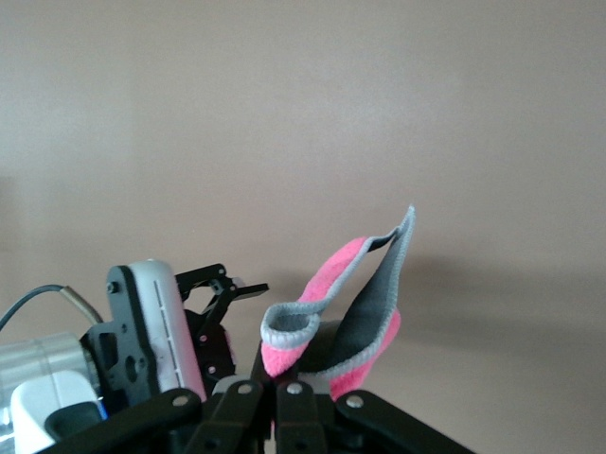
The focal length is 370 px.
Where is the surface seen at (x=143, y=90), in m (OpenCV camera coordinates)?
(-0.233, -0.199, 0.523)

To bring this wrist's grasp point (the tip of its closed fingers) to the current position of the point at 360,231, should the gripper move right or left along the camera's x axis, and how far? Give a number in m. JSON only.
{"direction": "right", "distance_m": 0.080}

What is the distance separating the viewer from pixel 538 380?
0.43 metres

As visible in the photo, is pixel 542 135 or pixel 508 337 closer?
pixel 542 135

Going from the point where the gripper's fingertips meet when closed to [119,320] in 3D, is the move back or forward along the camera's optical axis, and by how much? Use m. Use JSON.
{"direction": "forward", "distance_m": 0.052}

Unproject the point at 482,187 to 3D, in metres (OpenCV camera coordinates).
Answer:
(0.203, -0.047, 0.418)

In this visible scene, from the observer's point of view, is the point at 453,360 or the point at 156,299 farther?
the point at 453,360

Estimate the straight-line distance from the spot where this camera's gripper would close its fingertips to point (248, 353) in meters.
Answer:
0.40

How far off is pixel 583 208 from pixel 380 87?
0.857ft

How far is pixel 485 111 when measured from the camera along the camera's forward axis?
0.41m

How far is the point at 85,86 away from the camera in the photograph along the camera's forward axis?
1.801 ft

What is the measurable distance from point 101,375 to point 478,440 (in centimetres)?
45.2

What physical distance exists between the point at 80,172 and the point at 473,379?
64.1 cm

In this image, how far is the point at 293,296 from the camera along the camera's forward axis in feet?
1.64

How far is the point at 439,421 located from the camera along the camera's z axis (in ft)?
1.54

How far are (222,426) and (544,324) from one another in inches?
17.60

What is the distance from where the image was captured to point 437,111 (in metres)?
0.42

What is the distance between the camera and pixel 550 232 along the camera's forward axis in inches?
15.95

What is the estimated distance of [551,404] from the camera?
43.0cm

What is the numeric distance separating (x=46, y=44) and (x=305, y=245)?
0.51m

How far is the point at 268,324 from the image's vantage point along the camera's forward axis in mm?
144

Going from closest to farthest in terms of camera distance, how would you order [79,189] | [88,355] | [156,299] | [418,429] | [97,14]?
[418,429] → [156,299] → [88,355] → [97,14] → [79,189]

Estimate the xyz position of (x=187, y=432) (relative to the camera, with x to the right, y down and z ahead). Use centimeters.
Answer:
(-3.4, 5.9, 10.5)

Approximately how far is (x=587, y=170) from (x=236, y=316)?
46.7cm

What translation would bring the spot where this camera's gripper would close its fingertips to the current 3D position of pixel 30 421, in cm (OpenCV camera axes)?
(-13.5, 4.3, 3.0)

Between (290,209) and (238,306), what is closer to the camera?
(290,209)

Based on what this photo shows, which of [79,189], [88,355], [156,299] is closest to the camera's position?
[156,299]
